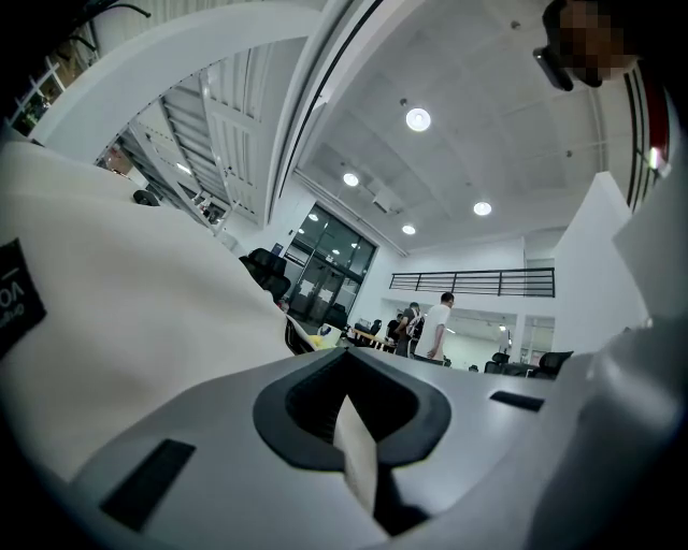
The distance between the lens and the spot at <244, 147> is 215cm.
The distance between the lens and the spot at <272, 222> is 525cm.
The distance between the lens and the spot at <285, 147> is 197cm.
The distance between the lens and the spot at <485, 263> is 431cm.
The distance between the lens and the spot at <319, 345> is 47cm.
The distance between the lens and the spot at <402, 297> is 627cm.
